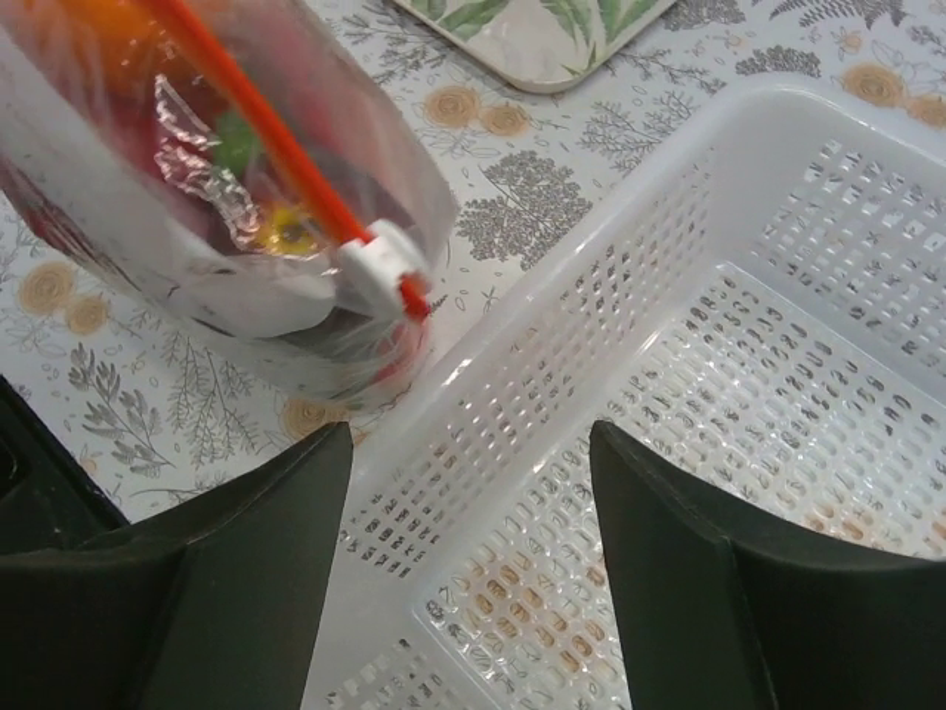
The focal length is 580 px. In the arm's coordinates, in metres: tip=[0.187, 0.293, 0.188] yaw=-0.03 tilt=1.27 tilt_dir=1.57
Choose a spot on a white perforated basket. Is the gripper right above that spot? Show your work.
White perforated basket: at (744, 309)
Spot straight below the gripper: (501, 524)
Error right in the picture ≈ 0.145 m
Error up in the picture ≈ 0.121 m
Picture right, in the arm's axes = (cos(yaw), sin(yaw)) = (cos(-0.03), sin(-0.03)) = (1.000, -0.030)
Picture up, in the arm's axes = (-sin(yaw), cos(yaw)) = (0.030, 1.000)
Move = error right * picture right + error up * picture up = 0.145 * (1.000, -0.030) + 0.121 * (0.030, 1.000) = (0.149, 0.117) m
Target = tip + move = (0.187, 0.293) + (0.149, 0.117) = (0.336, 0.410) m
Length of the move = sqrt(0.149^2 + 0.117^2) = 0.189 m
Lined up (within 0.02 m)? 0.189 >= 0.02, so no
